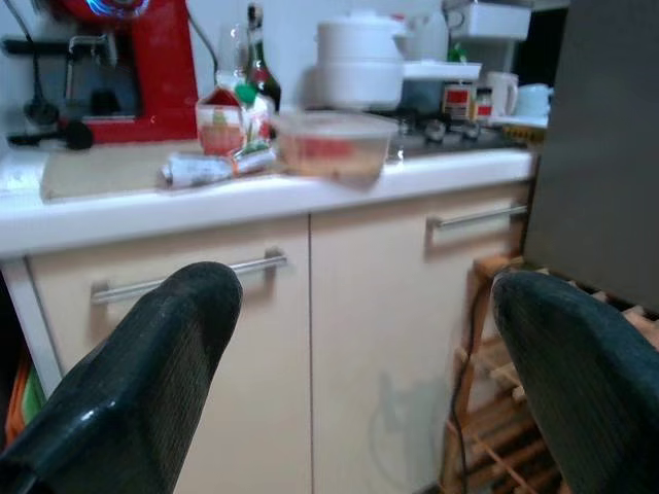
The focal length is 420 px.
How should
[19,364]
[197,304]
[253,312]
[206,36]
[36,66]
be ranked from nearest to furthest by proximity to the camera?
1. [197,304]
2. [19,364]
3. [253,312]
4. [36,66]
5. [206,36]

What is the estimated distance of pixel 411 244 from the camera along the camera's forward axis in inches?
24.32

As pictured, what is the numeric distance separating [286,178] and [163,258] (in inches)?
6.26

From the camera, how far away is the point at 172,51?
68.4 centimetres

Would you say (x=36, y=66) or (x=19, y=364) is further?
(x=36, y=66)

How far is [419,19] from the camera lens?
96.9 cm

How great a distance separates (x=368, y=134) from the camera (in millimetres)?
467

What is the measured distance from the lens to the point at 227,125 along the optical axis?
507mm

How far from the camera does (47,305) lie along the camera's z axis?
0.40 m

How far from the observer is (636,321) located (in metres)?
0.55

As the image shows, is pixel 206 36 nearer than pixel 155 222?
No

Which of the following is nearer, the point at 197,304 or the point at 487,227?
the point at 197,304

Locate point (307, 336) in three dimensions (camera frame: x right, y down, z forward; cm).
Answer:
(-3.4, 12.2, 57.1)

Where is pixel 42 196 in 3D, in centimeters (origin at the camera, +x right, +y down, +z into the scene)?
(-27.4, -4.8, 39.4)

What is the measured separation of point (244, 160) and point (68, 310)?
0.23 m

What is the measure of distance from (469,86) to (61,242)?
0.90 meters

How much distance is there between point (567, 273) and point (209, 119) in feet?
1.87

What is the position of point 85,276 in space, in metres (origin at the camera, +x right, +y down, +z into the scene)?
(-0.240, 0.029, 0.404)

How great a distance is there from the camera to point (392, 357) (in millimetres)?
680

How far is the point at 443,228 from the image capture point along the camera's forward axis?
0.63 m

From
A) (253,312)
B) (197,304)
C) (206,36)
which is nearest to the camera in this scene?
(197,304)

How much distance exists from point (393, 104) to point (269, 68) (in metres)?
0.31

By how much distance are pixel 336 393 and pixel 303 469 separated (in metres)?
0.15
